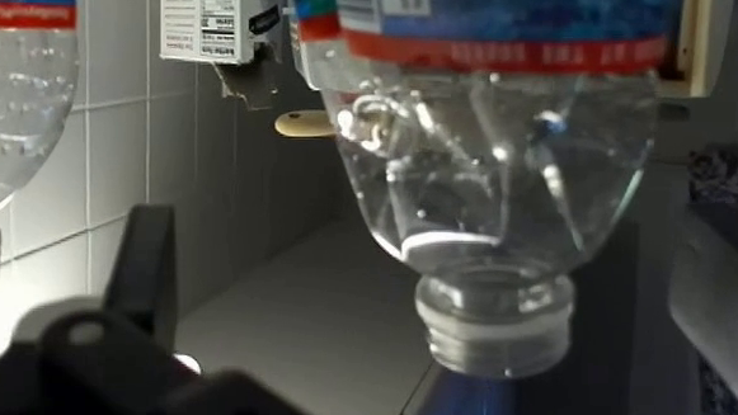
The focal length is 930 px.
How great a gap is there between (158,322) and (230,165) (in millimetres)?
1004

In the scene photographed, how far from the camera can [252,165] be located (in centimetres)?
118.9

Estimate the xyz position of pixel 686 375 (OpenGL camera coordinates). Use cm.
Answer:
(48.5, -25.5, -155.2)

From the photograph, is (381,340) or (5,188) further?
(381,340)

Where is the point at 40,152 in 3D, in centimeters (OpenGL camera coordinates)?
(-7.2, 1.2, -19.8)

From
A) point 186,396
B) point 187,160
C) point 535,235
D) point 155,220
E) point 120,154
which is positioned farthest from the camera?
point 187,160

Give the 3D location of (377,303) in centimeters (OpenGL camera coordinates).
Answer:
(0.8, -11.5, -114.9)

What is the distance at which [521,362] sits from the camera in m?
0.171

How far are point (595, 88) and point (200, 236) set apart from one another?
945 millimetres

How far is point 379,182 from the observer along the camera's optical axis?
0.561ft

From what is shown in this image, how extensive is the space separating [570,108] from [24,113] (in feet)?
0.358

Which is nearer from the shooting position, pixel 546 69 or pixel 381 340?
pixel 546 69

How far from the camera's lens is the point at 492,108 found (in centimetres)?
15.2

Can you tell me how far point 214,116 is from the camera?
3.497ft

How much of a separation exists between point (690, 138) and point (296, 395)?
2.727 feet

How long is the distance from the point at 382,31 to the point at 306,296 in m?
1.029

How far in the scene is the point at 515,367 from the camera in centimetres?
17.1

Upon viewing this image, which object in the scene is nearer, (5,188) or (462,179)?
(462,179)

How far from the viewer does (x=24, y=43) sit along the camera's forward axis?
179 mm

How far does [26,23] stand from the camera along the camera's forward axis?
7.00 inches

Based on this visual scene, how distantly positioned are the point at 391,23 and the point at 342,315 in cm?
97.3

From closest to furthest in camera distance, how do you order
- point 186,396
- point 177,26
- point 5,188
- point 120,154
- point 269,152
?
point 186,396 < point 5,188 < point 177,26 < point 120,154 < point 269,152

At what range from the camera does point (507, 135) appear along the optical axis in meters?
0.154
